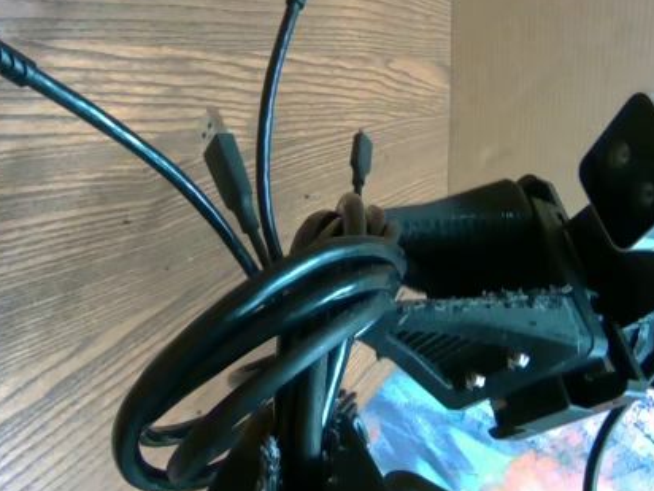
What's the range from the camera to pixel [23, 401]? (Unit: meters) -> 0.265 m
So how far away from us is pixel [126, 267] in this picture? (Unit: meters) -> 0.316 m
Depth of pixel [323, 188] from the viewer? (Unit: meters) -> 0.520 m
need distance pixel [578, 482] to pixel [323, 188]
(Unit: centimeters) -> 79.0 cm
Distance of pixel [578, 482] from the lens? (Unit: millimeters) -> 940 mm
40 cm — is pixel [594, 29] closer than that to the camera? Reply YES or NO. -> NO
